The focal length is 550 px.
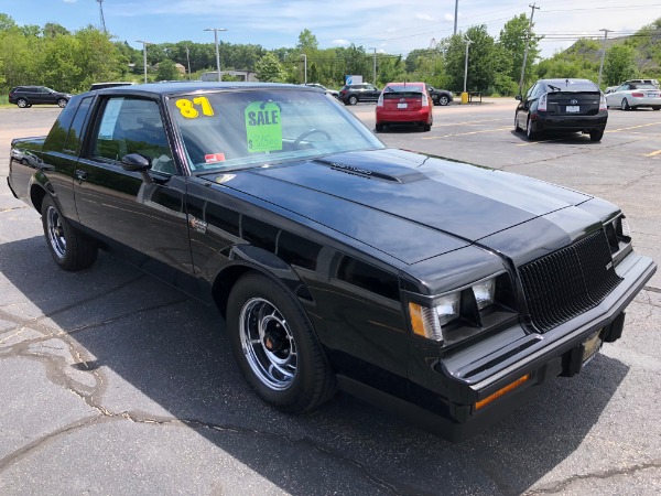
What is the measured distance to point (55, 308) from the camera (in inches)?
168

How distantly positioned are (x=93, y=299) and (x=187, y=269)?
1609 millimetres

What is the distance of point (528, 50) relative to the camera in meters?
77.2

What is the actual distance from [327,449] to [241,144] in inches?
73.9

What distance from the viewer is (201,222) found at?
3.01m

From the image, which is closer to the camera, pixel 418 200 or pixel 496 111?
pixel 418 200

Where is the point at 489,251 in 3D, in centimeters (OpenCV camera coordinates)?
(66, 2, 226)

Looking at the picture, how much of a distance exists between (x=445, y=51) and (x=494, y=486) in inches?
2636

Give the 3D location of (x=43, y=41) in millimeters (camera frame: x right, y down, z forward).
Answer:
(-37493, -26986, 71562)

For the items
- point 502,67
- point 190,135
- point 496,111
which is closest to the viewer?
point 190,135

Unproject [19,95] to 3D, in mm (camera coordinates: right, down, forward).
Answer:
(-22620, -11090, 39812)

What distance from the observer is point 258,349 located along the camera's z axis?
117 inches

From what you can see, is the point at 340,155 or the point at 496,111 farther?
the point at 496,111

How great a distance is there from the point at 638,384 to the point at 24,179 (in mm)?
5336

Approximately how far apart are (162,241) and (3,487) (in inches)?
60.4

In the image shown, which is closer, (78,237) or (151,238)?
(151,238)

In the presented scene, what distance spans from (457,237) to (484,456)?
1.03 m

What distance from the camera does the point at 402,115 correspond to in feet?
56.2

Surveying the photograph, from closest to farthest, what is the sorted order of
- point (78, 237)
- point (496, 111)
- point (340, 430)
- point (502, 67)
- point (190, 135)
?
point (340, 430), point (190, 135), point (78, 237), point (496, 111), point (502, 67)

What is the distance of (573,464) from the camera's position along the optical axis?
2.45 m

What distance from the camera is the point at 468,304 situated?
218cm

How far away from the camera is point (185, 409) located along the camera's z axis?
9.55ft

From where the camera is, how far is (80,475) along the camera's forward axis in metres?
2.44
